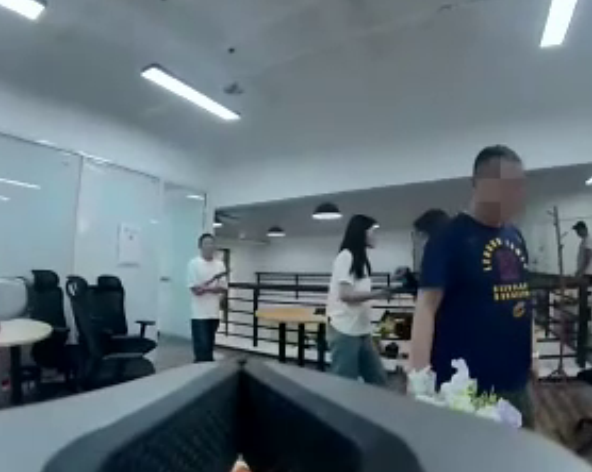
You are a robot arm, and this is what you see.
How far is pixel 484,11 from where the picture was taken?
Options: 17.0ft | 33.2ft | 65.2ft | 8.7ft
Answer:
8.7ft
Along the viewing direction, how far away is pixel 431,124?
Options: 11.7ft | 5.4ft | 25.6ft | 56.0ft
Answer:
11.7ft
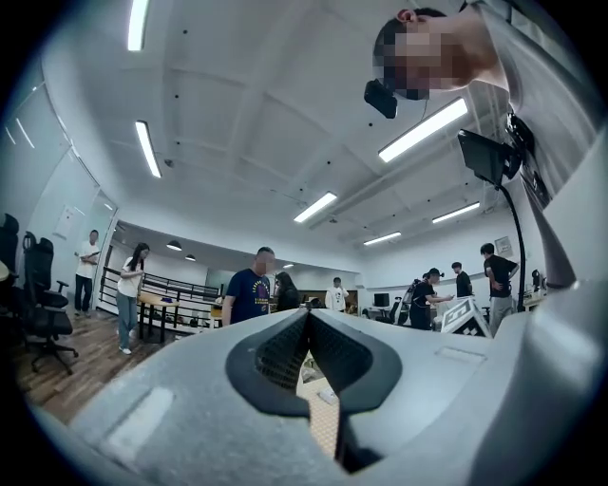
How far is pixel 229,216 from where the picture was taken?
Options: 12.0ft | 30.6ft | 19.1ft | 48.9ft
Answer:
12.0ft
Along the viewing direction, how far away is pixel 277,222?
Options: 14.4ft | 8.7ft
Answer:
14.4ft
